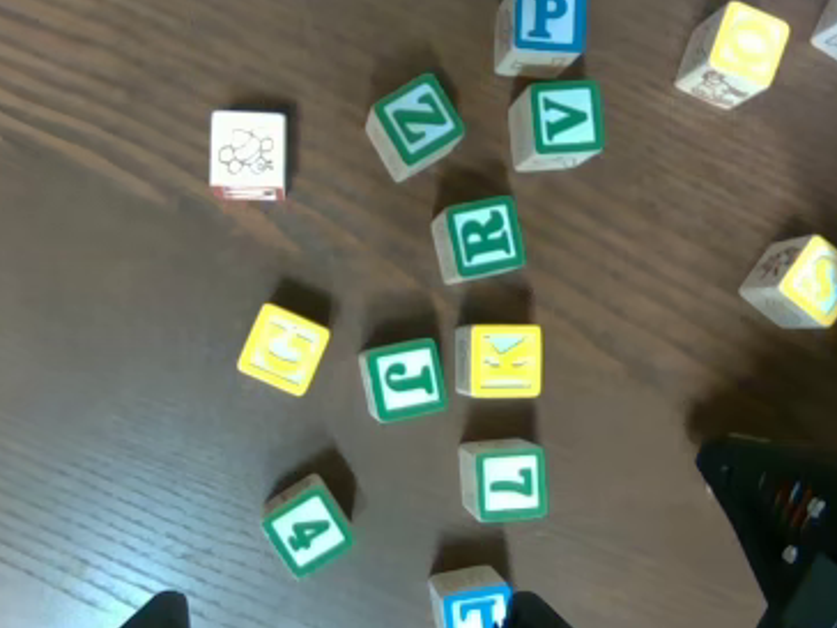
[INFO] distance between the yellow block at (279,355) and the green block at (403,373) (inches): 2.0
[INFO] the green block at (403,373) real width (inches): 1.3
[INFO] the yellow block at (279,355) width estimate (inches): 1.2
